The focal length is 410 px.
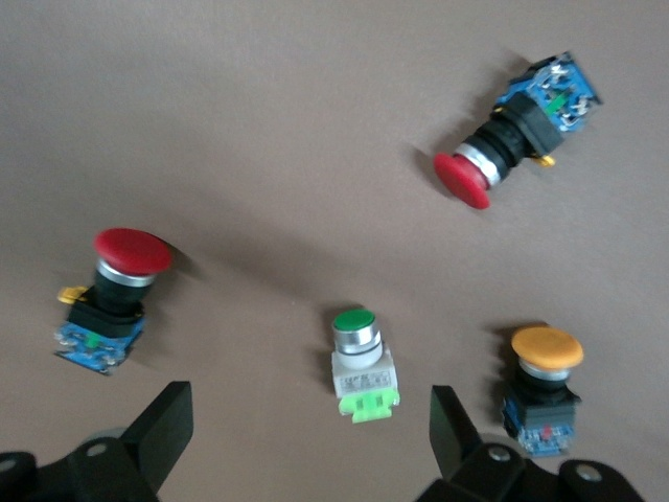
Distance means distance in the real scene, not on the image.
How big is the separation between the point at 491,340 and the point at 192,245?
19.6 centimetres

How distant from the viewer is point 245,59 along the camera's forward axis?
0.678 ft

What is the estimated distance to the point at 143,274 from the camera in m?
0.208

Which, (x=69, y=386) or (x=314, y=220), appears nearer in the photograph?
(x=314, y=220)

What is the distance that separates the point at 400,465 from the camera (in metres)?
0.291

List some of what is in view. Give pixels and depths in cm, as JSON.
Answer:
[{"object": "pale-green-bodied button", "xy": [364, 366], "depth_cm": 23.4}, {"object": "yellow-capped button", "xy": [544, 378], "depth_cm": 23.8}]

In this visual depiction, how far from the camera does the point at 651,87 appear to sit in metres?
0.219

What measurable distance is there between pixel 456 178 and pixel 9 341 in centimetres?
28.0

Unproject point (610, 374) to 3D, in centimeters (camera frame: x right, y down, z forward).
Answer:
(18.7, 8.2, 27.5)

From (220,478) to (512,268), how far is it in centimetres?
24.6

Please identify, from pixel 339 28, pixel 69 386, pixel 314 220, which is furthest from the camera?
pixel 69 386

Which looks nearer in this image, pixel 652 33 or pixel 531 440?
pixel 652 33

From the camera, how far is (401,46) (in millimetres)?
208

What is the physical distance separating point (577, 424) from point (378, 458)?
0.144 meters

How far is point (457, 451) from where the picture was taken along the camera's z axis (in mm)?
116

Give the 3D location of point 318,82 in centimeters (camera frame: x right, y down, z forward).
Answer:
(-1.0, -9.1, 21.1)

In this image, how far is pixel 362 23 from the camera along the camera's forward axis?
20.4 cm

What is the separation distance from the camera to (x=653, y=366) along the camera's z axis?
27.5cm
